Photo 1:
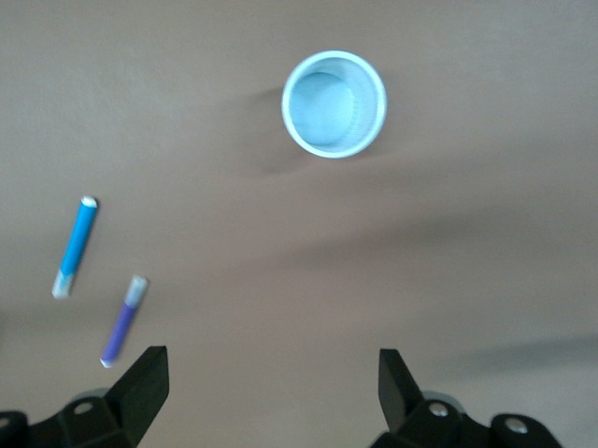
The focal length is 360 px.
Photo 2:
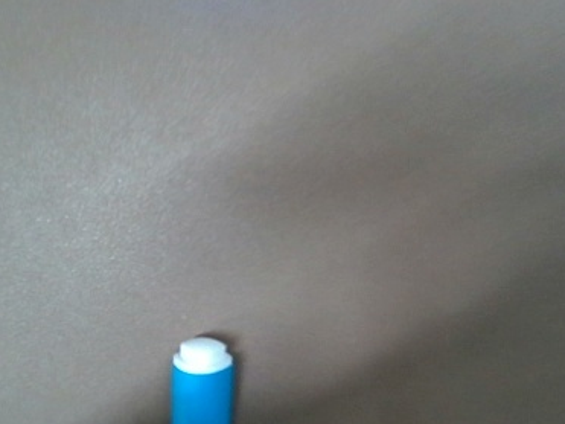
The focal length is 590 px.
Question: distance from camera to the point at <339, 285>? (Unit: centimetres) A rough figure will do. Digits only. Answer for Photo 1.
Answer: 47

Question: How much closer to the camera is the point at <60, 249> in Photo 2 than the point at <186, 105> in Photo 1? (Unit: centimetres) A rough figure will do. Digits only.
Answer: 24

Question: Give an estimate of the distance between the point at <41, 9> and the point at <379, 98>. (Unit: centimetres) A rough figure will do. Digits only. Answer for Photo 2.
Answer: 9

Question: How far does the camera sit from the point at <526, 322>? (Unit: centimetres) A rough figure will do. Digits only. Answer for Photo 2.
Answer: 15

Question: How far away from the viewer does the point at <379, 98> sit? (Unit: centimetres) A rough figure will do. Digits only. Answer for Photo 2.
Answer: 15

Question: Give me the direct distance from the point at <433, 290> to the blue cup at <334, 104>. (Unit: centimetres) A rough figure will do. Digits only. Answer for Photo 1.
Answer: 27

